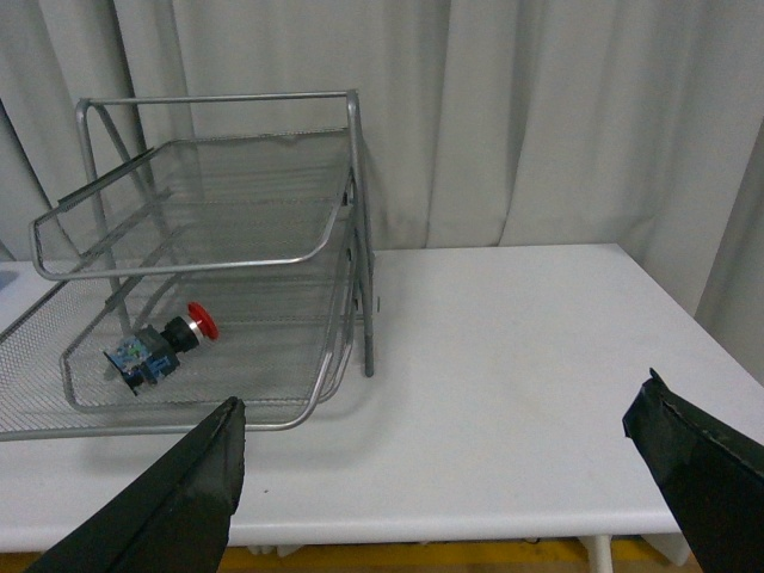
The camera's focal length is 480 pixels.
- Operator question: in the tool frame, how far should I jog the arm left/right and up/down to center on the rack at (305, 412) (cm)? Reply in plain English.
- You'd move 6.0cm left and 15.9cm down.
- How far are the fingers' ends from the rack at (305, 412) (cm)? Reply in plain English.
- About 23.3cm straight-line.
